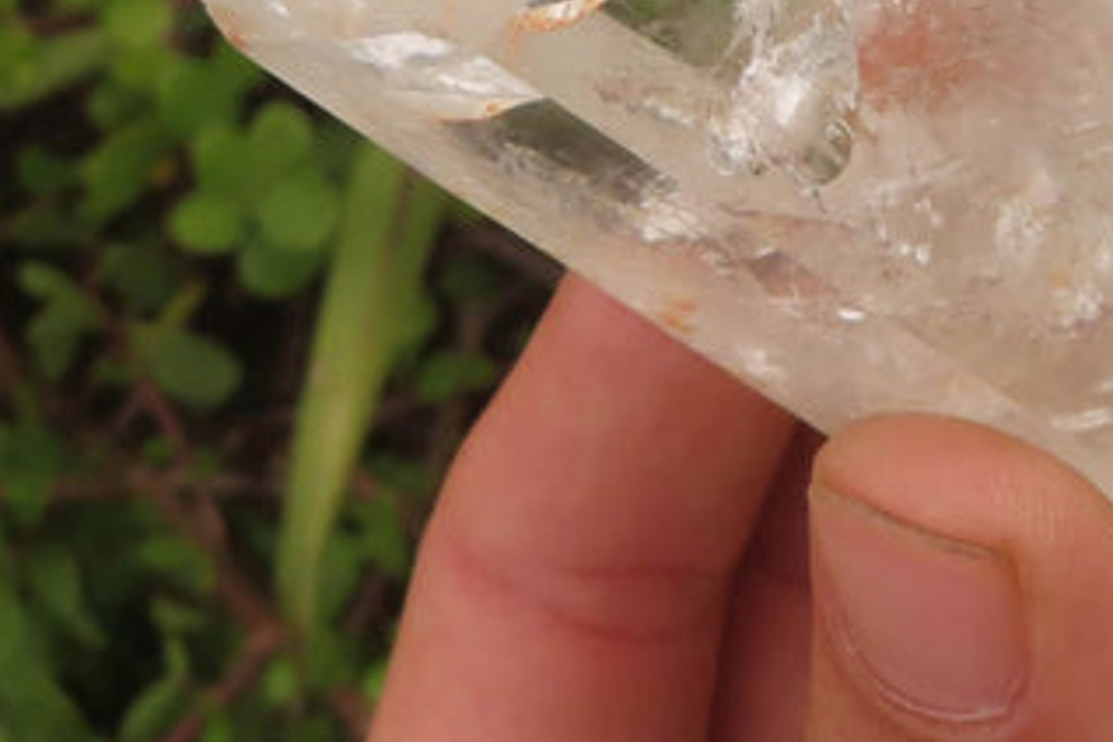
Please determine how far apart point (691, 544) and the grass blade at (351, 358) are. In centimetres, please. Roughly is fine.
4 centimeters.
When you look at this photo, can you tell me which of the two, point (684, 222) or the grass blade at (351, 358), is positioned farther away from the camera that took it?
The grass blade at (351, 358).
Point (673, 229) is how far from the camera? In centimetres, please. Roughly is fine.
21 centimeters.
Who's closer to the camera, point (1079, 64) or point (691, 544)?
Point (1079, 64).
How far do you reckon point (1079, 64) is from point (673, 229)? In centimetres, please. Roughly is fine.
3 centimeters.
